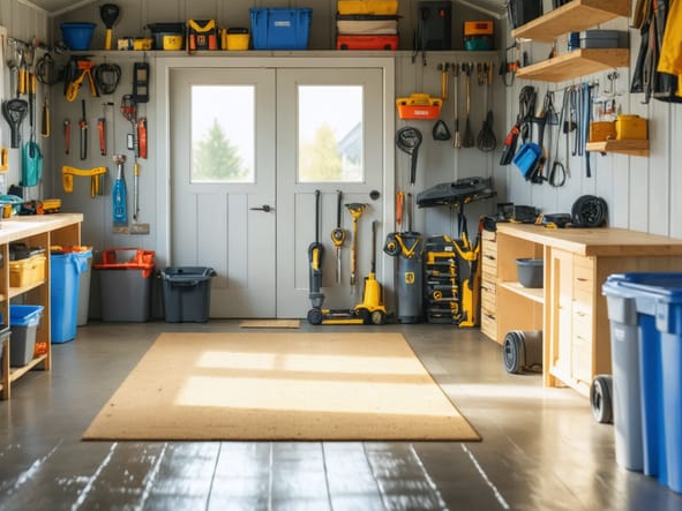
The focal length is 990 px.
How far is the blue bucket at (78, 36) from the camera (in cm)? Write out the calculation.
Opposite edges: (59, 27), (96, 27)
Physical span: about 32.5 cm
Span in pixels = 96 - 59 = 37 px
Distance = focal length * physical span / span in pixels = 990 * 32.5 / 37 = 869.6 cm
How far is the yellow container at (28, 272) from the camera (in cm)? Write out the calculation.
Opposite edges: (9, 270), (46, 270)
Physical span: about 23.8 cm
Span in pixels = 46 - 9 = 37 px
Distance = focal length * physical span / span in pixels = 990 * 23.8 / 37 = 636.8 cm
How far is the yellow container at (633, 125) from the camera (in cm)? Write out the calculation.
Opposite edges: (614, 127), (648, 127)
Physical span: about 19.5 cm
Span in pixels = 648 - 614 = 34 px
Distance = focal length * physical span / span in pixels = 990 * 19.5 / 34 = 567.8 cm
